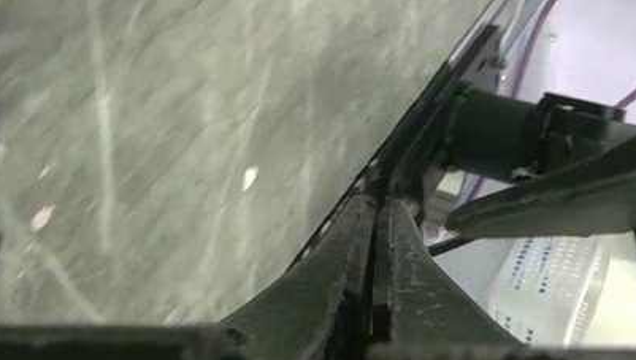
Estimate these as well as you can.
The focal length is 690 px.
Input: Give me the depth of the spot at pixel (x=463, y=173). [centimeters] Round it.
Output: about 52 cm
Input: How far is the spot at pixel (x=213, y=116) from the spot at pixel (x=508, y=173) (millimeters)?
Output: about 259 mm
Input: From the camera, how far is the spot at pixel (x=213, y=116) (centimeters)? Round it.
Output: about 29 cm
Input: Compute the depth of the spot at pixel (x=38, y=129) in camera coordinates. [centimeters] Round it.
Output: about 22 cm
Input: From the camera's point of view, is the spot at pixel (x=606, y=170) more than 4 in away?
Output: yes
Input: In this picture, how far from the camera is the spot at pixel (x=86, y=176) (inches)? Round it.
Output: about 9 in
